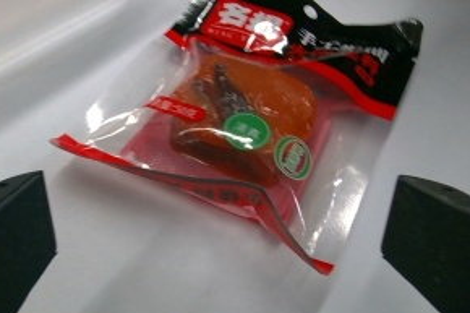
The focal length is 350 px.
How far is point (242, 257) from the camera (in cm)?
13.1
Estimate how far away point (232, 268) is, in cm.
12.9
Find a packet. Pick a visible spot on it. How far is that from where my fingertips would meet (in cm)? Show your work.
Where the fingertips would meet: pixel (226, 214), depth ≈ 11.2 cm
Packet: pixel (245, 114), depth ≈ 13.5 cm
Ahead = object depth - fingertip depth = 13.5 - 11.2 = 2.3 cm
Right of the fingertips ≈ 1.0 cm
Down from the fingertips ≈ -3.7 cm
Distance = sqrt(ahead^2 + right^2 + down^2) = sqrt(2.3^2 + 1.0^2 + (-3.7)^2) = 4.5 cm
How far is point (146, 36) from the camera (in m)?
0.194
